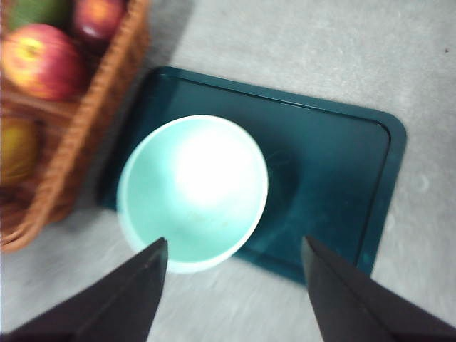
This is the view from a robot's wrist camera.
### With y pointing up, when moving the mouse from the apple to the golden oval fruit, is the vertical offset positive or negative?
(A) negative
(B) positive
A

### If you counted objects on each side of the photo's vertical midline, which side's count, left or right, would leave out the golden oval fruit?
(A) right
(B) left
A

### Turn the image a quarter turn anticlockwise: which of the golden oval fruit or the apple is then nearer the left-hand edge?
(A) the apple
(B) the golden oval fruit
A

### Starting from the centre of the picture, which direction leads away from the tray at (335, 179), left or right?
(A) left
(B) right
A

